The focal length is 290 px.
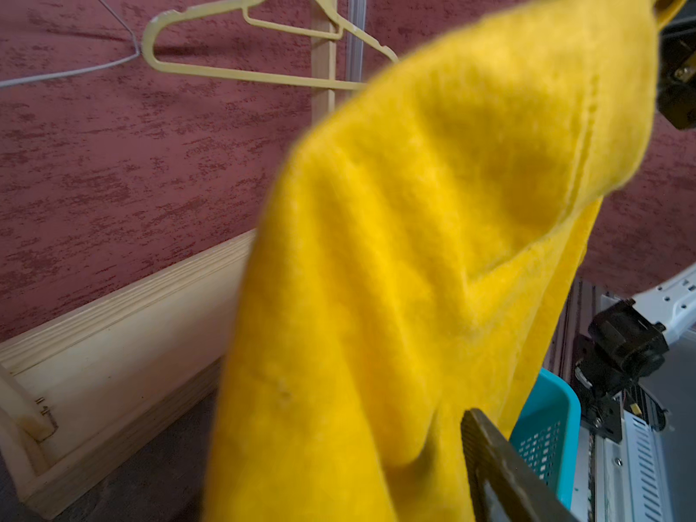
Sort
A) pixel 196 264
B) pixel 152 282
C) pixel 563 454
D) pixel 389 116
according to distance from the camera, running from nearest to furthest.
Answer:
pixel 389 116, pixel 563 454, pixel 152 282, pixel 196 264

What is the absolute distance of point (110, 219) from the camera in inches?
20.52

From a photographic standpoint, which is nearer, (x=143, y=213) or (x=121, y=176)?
(x=121, y=176)

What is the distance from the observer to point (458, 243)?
5.9 cm

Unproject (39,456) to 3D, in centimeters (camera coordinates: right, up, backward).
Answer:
(-35.0, -21.0, -36.6)

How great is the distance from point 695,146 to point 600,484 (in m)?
0.592

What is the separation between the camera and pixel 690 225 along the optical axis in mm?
546

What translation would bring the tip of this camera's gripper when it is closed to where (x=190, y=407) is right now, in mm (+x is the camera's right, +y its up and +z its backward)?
(-226, -142, -336)

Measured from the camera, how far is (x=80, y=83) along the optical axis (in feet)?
1.401

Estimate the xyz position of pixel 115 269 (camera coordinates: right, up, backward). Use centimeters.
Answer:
(-41.1, -1.3, -55.9)

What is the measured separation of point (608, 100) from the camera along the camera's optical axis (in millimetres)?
52

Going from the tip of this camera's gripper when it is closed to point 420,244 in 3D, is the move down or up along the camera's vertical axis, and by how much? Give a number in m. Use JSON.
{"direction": "up", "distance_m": 0.053}

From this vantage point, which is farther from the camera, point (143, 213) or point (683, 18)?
point (143, 213)

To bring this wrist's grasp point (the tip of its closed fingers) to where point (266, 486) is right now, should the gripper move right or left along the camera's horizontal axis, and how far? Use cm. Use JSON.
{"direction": "left", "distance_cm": 2.6}

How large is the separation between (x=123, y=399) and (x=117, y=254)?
242 mm

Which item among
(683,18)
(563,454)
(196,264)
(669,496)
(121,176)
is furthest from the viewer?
(196,264)

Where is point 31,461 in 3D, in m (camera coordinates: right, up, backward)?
(-0.330, -0.197, -0.336)

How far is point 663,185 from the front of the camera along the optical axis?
0.549 meters

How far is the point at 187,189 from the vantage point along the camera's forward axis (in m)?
0.603

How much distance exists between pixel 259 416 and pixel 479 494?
6.4cm

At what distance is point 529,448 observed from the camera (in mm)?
364

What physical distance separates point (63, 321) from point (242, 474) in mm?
573

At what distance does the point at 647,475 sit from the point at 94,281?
90.4 cm

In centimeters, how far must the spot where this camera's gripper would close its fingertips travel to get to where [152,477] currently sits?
40.9

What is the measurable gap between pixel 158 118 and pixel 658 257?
1034 mm

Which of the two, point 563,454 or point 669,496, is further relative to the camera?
point 669,496

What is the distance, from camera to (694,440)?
1.373 feet
